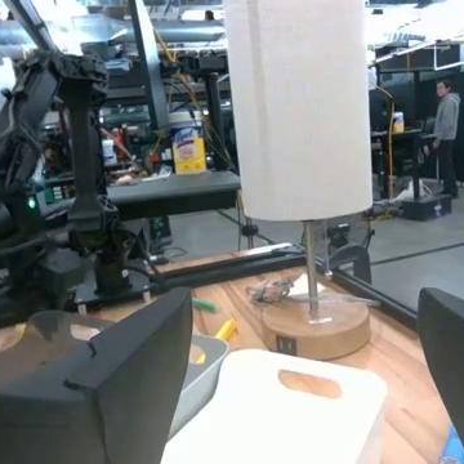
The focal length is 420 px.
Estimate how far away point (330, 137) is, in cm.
41.3
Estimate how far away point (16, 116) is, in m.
0.523
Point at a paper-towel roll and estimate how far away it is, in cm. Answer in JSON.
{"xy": [295, 38], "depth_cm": 38.7}
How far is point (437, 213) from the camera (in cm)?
486.6
